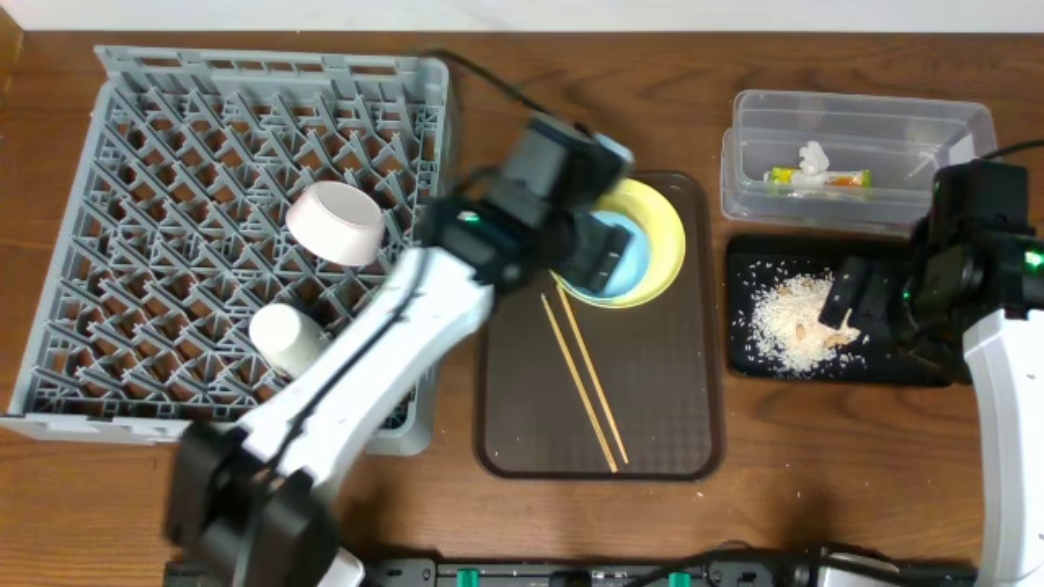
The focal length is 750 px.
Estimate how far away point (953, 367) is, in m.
0.632
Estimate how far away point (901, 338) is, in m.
0.636
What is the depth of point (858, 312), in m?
0.649
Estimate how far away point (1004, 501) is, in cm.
43.3
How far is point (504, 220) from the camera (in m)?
0.534
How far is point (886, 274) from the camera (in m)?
0.652
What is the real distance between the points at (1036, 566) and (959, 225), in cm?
25.5
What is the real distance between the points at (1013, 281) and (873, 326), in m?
0.188
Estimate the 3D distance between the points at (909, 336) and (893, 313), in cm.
2.3
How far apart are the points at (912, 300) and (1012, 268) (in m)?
0.140
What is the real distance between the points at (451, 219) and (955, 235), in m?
0.373
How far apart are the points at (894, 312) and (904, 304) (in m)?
0.021
